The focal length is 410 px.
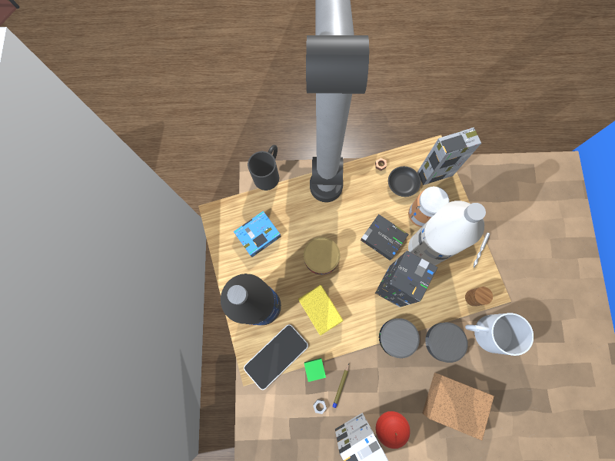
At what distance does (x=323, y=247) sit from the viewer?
0.940 metres

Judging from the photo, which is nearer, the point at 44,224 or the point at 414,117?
the point at 44,224

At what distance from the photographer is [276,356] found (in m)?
0.910

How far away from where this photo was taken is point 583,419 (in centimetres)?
87.5

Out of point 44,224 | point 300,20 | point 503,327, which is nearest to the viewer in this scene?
point 44,224

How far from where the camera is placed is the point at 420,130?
5.652ft

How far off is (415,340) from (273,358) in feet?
1.036

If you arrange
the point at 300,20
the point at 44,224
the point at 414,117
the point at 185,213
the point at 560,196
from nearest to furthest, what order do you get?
the point at 44,224, the point at 560,196, the point at 185,213, the point at 414,117, the point at 300,20

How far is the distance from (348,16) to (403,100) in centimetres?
134.3

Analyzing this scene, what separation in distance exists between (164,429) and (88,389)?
44.6cm

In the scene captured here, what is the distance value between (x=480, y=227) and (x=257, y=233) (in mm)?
489

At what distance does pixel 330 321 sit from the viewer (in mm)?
897

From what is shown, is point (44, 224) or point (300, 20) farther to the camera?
point (300, 20)

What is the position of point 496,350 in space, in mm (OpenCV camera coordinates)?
(395, 252, 852)

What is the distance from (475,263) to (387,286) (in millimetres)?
286

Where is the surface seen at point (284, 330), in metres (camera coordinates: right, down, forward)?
(-0.053, 0.228, 0.923)

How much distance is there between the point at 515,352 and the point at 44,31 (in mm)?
2274

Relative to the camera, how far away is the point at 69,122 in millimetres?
729

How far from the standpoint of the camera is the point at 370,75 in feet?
5.876

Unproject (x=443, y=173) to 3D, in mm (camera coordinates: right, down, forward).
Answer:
(320, -135, 959)

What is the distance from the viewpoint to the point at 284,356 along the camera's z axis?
910 mm

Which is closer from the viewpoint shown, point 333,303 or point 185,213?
point 333,303

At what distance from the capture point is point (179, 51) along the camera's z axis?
6.044 ft
